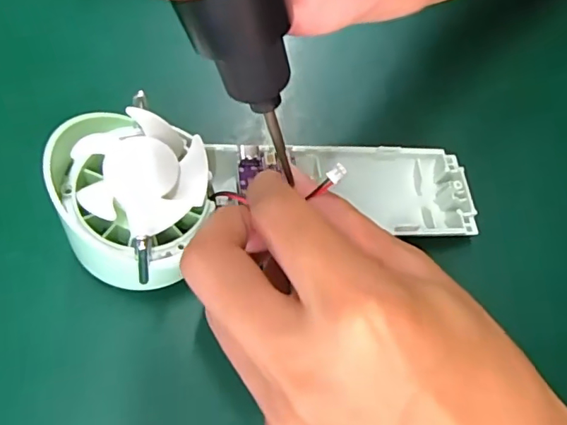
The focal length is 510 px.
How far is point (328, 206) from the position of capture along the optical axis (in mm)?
190

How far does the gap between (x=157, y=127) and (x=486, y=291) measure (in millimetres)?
158

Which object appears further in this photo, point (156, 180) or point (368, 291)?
point (156, 180)

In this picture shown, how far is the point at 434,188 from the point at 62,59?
7.95 inches

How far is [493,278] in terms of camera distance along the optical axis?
0.769 feet

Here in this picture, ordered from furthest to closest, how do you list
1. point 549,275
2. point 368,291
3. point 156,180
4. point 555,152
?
1. point 555,152
2. point 549,275
3. point 156,180
4. point 368,291

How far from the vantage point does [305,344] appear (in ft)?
0.45

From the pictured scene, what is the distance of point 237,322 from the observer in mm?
145

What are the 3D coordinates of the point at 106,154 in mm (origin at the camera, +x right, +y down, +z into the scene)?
(-65, -21, 183)

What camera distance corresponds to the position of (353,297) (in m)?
0.13

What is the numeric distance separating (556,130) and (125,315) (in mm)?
239

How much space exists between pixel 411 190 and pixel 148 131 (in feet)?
0.40

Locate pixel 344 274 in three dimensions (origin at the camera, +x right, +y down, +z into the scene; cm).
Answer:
(1.6, 1.7, 13.8)

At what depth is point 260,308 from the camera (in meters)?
0.15

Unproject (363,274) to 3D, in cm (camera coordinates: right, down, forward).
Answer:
(2.1, 1.7, 13.9)

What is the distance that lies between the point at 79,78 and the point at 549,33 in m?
0.26

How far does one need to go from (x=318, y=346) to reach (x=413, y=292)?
0.03 metres

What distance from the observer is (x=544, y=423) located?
15.9 centimetres

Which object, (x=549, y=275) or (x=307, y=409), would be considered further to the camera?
(x=549, y=275)

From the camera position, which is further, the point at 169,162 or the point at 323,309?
the point at 169,162

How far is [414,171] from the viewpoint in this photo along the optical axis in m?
0.24

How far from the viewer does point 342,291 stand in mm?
135

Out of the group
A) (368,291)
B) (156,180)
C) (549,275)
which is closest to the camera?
(368,291)
